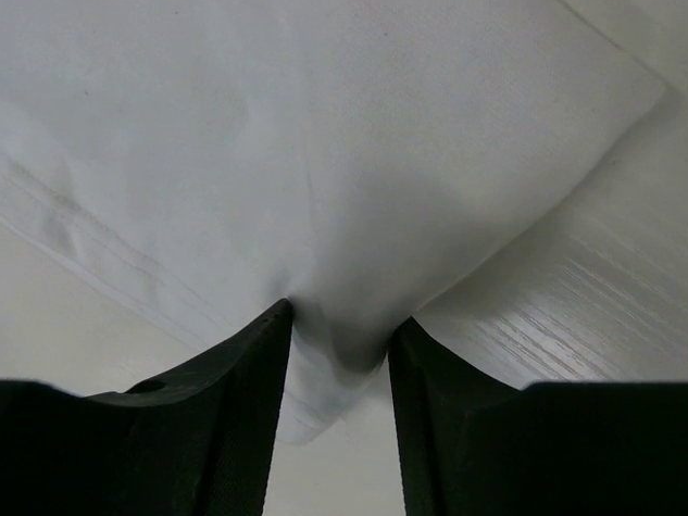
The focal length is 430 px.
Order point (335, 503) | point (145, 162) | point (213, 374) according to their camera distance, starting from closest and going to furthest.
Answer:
point (213, 374) → point (145, 162) → point (335, 503)

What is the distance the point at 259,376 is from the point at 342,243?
0.162 feet

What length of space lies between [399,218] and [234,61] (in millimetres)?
68

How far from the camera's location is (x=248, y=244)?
0.506ft

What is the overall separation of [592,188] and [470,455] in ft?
0.281

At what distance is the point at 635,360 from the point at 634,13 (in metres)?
0.093

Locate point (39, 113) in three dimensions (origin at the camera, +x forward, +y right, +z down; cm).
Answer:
(16.4, -11.7, -5.6)

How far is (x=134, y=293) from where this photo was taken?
194 mm

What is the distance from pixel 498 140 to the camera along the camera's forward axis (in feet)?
0.344

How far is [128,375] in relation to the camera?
9.06 inches

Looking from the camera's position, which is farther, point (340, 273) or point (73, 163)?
point (73, 163)

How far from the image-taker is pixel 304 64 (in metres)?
0.118

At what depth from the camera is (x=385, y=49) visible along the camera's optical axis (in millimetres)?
109

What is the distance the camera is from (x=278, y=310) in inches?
5.19

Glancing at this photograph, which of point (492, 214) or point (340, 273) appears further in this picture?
point (340, 273)

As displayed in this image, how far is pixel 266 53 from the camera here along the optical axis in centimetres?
12.2

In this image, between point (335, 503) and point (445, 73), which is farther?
point (335, 503)

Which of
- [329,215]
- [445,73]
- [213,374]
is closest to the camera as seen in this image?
[213,374]

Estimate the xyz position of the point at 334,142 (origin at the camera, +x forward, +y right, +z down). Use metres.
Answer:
(0.120, -0.003, -0.032)

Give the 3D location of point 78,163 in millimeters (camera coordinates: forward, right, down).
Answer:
(169, -104, -37)

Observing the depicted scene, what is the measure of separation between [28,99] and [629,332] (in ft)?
0.732

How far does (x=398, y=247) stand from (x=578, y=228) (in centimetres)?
4.9

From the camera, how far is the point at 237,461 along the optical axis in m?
0.081
